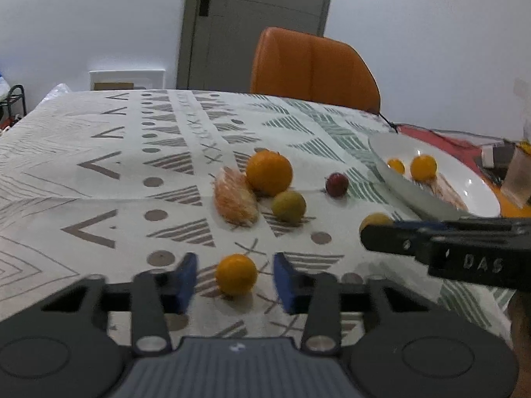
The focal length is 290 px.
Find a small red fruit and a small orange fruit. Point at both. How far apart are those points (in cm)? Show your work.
Small red fruit: at (337, 182), depth ≈ 27.0 cm
Small orange fruit: at (236, 271), depth ≈ 15.7 cm
Difference in the image plane ≈ 11.2 cm
Depth difference = 27.0 - 15.7 = 11.3 cm
Distance = √(difference in the image plane² + depth difference²) = √(11.2² + 11.3²) = 15.9 cm
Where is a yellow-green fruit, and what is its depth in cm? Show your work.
Pixel: (288, 205)
Opposite edges: (272, 202), (305, 209)
Apparent size = √((305 - 272)² + (209 - 202)²) = 34 px
Actual size ≈ 2.8 cm
Distance from the camera = focal length · actual size / apparent size = 290 · 2.8 / 34 = 23.9 cm
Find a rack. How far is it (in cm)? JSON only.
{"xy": [16, 93], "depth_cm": 130.6}
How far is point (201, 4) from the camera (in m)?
1.373
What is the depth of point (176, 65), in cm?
154.3
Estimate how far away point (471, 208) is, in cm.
28.4
